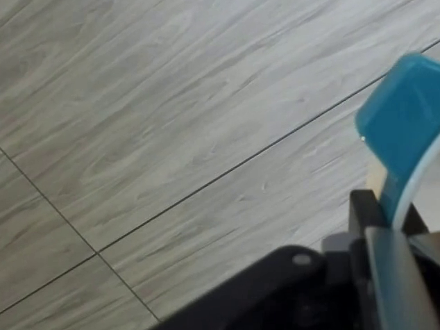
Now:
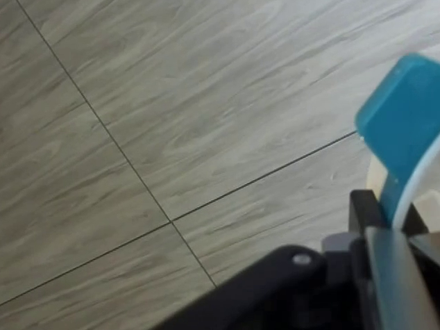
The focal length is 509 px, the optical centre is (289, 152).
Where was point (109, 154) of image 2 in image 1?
[19, 189]
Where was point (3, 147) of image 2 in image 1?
out of view
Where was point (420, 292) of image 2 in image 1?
on the gripper
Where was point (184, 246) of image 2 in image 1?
[115, 277]
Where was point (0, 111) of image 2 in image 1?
out of view
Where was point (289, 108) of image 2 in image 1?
[212, 120]
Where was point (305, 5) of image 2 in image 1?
[218, 14]
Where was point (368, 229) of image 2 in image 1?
on the gripper
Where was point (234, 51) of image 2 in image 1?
[148, 67]
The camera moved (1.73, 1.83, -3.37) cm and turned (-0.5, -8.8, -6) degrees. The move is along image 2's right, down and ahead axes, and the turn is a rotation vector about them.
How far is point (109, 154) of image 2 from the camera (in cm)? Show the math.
Same point in image 1: (19, 189)
Lens distortion: small
Corrected for the turn = (19, 189) rotated by (0.5, 8.8, 6) degrees = (110, 160)
Shift in y = 160 - 154 = 6 px, too small to triangulate
Depth by eye: about 170.5 cm
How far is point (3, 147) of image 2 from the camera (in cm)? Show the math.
Same point in image 1: out of view, so can't triangulate
Depth by eye: about 177.8 cm
